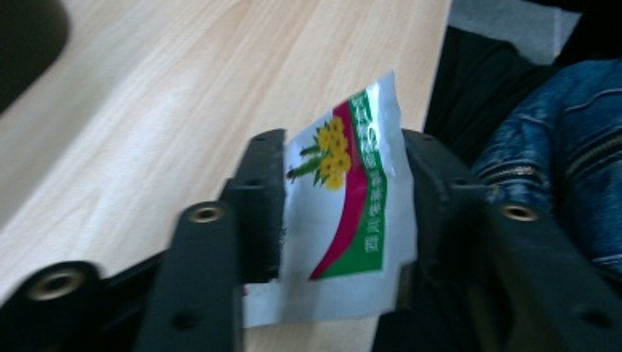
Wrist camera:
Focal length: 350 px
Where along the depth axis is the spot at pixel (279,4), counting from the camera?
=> In this image, the depth of the spot at pixel (279,4) is roughly 20.9 centimetres.
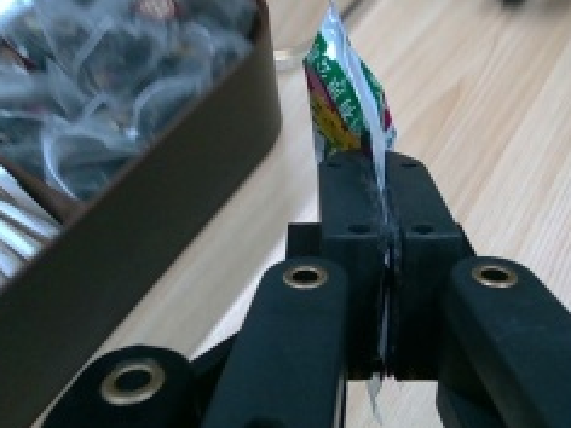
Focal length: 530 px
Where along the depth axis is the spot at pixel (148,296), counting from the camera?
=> In this image, the depth of the spot at pixel (148,296) is roughly 22.5 centimetres.
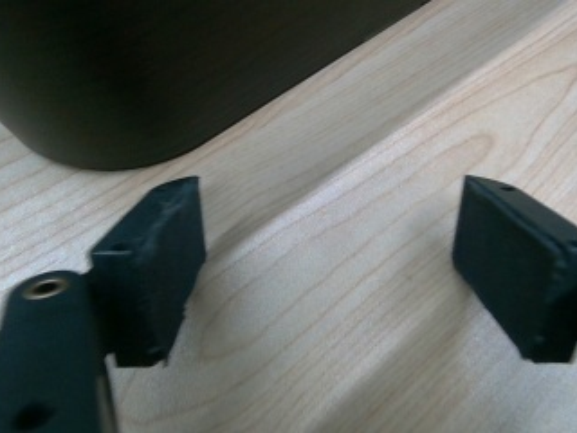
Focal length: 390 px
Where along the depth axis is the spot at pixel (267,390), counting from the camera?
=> In this image, the depth of the spot at pixel (267,390) is roughly 8.9 centimetres.
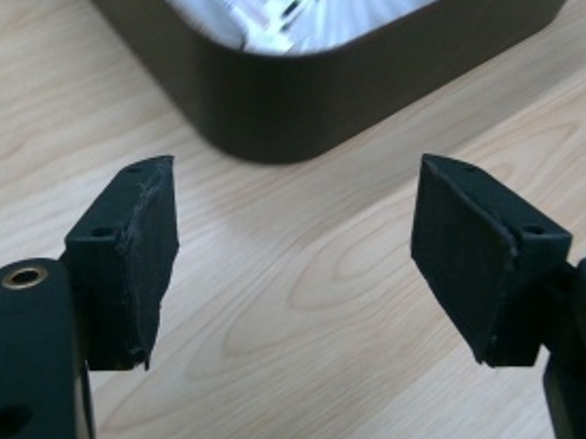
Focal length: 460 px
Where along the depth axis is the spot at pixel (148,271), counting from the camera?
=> In this image, the depth of the spot at pixel (148,271) is roughly 8.5 centimetres.
